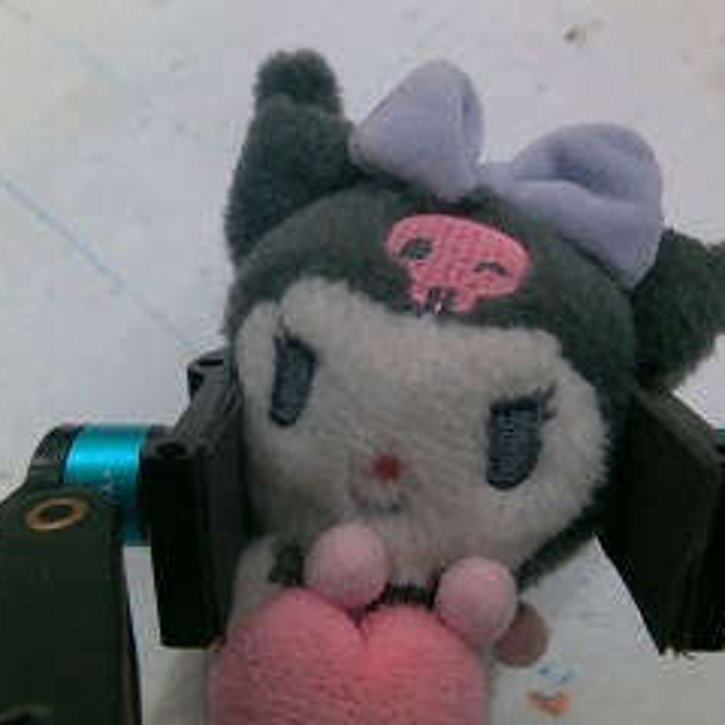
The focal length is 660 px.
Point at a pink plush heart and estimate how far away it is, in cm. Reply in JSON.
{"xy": [315, 669], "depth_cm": 6.8}
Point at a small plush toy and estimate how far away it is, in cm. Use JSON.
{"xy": [466, 294], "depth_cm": 7.6}
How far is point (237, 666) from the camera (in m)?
0.071
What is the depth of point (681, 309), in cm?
9.0
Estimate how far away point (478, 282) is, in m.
0.077
